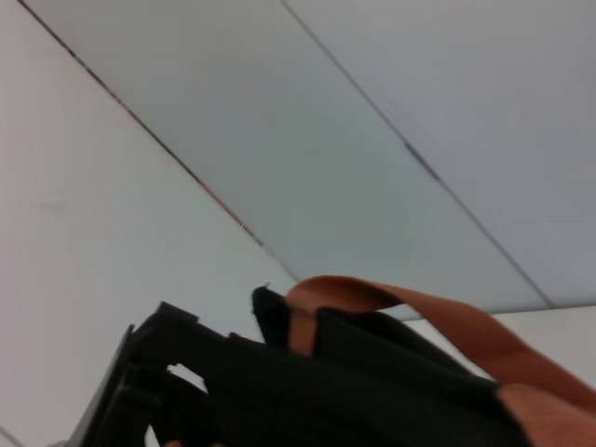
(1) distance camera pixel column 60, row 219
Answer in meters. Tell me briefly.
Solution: I'd say 0.748 meters.
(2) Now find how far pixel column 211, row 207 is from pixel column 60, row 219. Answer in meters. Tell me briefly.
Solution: About 0.204 meters, straight-line.
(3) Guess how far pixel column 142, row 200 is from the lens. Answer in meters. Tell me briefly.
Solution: I'd estimate 0.794 meters.
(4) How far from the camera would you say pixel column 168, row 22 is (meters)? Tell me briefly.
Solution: I'd estimate 0.606 meters.
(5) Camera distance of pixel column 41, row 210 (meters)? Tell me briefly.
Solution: Depth: 0.740 meters.
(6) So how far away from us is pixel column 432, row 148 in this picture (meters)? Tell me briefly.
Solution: 0.500 meters, roughly.
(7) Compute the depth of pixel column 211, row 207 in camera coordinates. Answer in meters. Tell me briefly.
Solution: I'd say 0.834 meters.
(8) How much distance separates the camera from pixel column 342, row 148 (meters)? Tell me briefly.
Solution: Looks like 0.580 meters.
